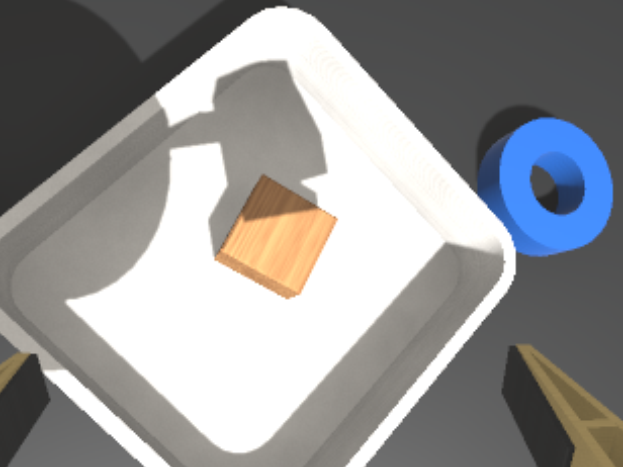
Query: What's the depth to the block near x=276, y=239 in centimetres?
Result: 22.2 cm
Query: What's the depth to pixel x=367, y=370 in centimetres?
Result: 24.6 cm
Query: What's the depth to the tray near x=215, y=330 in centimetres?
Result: 23.2 cm
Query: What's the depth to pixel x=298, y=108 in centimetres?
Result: 26.3 cm
